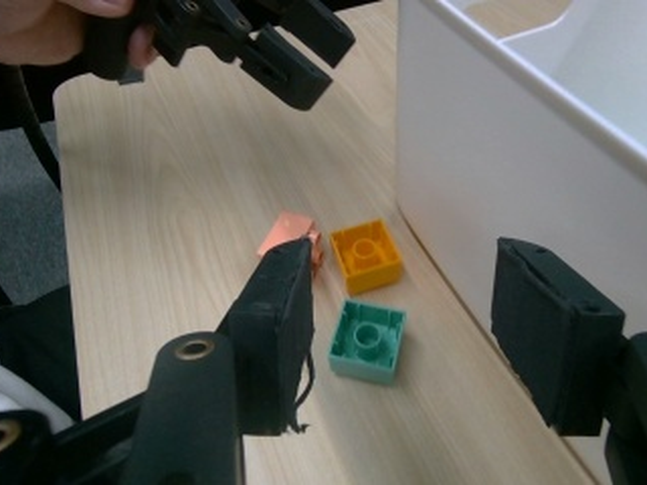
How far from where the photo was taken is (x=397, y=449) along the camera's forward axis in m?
0.196

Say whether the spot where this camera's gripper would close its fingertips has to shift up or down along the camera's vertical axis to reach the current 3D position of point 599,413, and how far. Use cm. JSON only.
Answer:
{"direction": "down", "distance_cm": 2.4}

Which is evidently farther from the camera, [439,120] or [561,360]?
[439,120]

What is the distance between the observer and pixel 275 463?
0.651ft

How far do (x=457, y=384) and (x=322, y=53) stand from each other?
0.654 ft

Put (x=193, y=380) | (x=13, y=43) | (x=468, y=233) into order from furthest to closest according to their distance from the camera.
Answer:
(x=13, y=43) → (x=468, y=233) → (x=193, y=380)

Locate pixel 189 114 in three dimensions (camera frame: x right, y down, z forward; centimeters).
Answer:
(-10.7, -10.3, 36.4)

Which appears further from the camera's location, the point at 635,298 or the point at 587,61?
the point at 587,61

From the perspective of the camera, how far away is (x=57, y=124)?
37.0 centimetres

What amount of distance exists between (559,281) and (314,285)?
0.182 meters

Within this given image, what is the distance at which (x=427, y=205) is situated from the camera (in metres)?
0.227

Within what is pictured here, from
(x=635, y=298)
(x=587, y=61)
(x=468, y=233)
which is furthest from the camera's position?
(x=587, y=61)

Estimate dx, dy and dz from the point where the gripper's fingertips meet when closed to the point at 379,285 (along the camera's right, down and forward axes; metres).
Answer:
(0.012, 0.018, 0.133)

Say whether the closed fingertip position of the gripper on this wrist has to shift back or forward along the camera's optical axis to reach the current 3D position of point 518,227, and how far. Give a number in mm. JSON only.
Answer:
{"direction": "forward", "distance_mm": 54}

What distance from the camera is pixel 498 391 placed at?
20.6 centimetres

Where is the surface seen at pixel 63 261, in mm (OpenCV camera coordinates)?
(-611, 46, 1099)

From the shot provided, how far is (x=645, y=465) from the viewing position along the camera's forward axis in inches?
2.41

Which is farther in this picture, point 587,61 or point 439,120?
point 587,61

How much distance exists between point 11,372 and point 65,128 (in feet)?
0.623

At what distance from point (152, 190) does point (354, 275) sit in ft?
0.545

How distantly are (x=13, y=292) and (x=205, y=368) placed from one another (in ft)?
3.989

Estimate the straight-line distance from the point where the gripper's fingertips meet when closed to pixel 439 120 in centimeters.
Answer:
9.7

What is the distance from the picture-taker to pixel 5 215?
1.214 m

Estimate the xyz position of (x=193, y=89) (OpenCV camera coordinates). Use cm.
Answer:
(-11.0, -13.0, 38.5)

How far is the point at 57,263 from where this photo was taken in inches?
43.13

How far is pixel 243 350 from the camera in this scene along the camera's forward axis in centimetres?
7.0

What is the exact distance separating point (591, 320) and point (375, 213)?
21.6 cm
